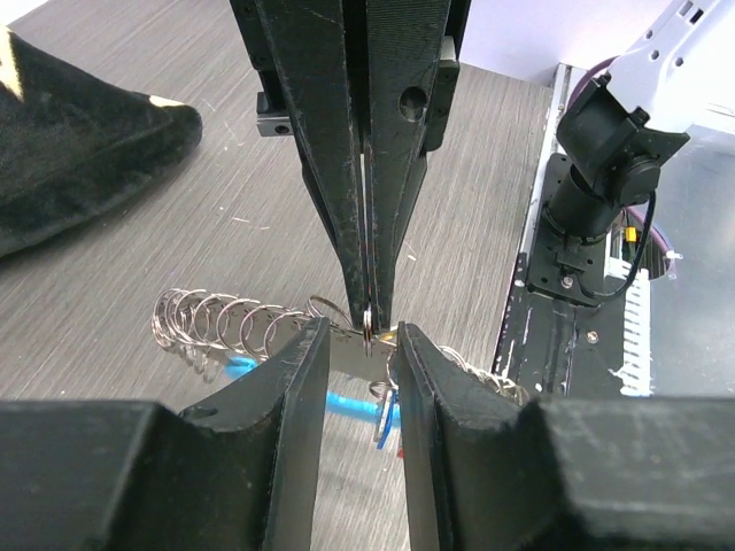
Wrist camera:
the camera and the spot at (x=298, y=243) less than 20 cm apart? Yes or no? No
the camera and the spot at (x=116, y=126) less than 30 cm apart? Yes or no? No
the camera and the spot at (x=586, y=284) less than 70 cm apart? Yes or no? Yes
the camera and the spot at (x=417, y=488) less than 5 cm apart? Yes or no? No
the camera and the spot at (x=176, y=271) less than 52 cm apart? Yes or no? Yes
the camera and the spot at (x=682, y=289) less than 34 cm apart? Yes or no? No
